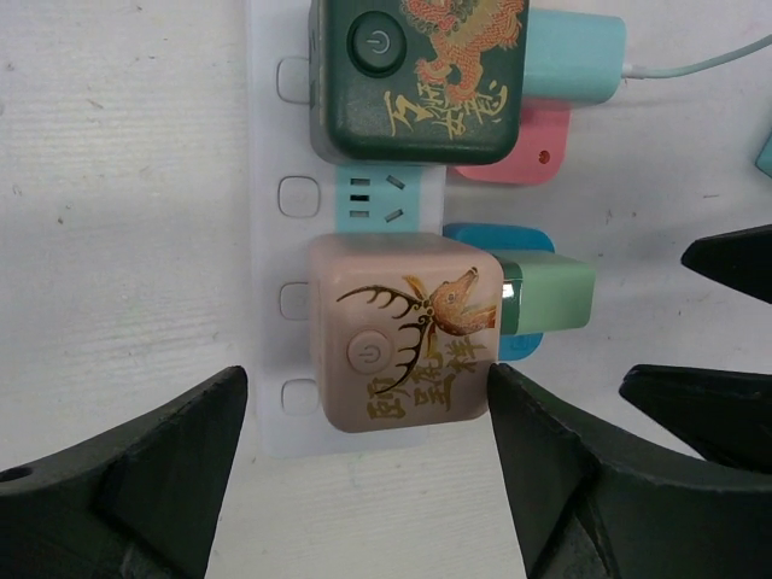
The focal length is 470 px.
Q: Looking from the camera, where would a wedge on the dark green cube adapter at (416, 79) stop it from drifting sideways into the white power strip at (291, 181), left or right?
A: Left.
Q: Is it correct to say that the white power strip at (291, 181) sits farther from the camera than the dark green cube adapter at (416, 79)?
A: Yes.
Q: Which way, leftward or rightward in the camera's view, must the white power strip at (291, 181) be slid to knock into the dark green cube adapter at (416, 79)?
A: Rightward.
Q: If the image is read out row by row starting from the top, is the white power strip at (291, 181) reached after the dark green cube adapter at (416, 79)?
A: Yes.
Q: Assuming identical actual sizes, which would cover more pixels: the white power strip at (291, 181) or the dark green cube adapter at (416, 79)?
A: The dark green cube adapter.
